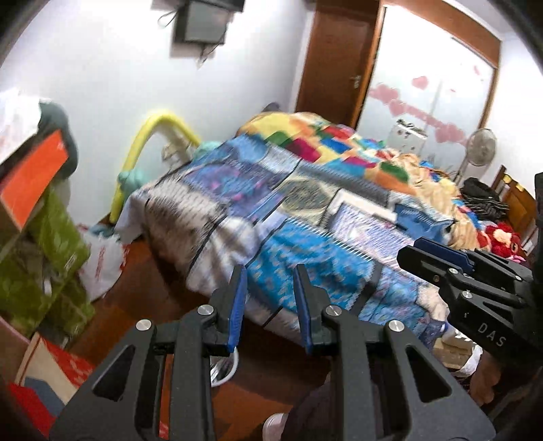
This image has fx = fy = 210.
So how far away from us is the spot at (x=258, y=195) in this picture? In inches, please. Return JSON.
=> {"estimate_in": 22.6}
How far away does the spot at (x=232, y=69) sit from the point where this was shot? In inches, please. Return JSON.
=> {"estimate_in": 53.0}
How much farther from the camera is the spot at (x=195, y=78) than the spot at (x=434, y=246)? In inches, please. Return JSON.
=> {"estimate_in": 37.4}
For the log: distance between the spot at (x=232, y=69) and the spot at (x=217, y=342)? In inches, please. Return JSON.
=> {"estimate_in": 71.6}
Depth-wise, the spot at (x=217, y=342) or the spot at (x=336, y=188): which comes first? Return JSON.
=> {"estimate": "spot at (x=217, y=342)"}
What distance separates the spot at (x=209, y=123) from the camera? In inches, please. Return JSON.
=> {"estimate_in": 57.4}
